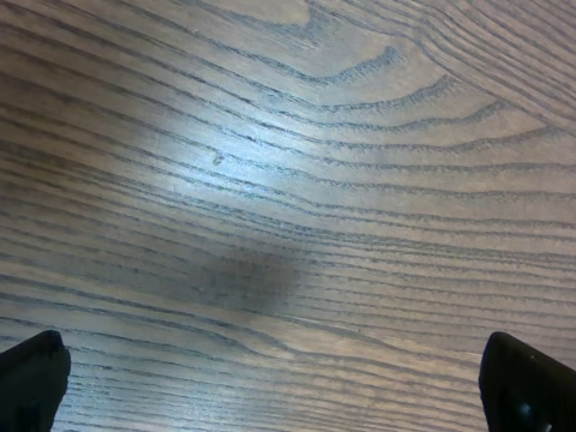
### How far would I have to move to get from the spot at <360, 143> to the spot at <408, 193> in a straight line? In millimetres, please. A rough figure will do. Answer in a sentence.
The straight-line distance between the spot at <360, 143> and the spot at <408, 193> is 33mm.

### If I'm looking through this camera, how far away is the spot at <360, 143>? In millimetres, please. A rough figure will do. Answer in a sentence.
The camera sees the spot at <360, 143> at a depth of 165mm.

### I'd like the distance from the camera to the spot at <508, 411>. In millimetres, please. A rough figure will do. Answer in a sentence.
Relative to the camera, the spot at <508, 411> sits at a depth of 90mm.

